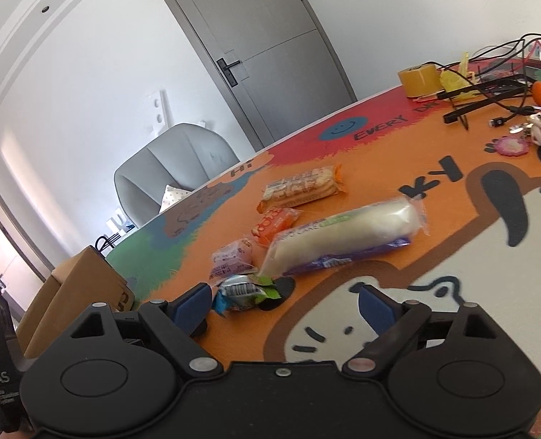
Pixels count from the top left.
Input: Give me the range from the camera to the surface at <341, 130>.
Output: About 1.4 feet.
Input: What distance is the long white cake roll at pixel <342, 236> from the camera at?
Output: Estimated at 0.6 feet.
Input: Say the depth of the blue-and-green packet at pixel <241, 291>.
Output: Around 0.7 feet.
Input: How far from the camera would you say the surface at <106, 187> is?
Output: Close to 6.5 feet.
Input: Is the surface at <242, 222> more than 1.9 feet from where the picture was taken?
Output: No
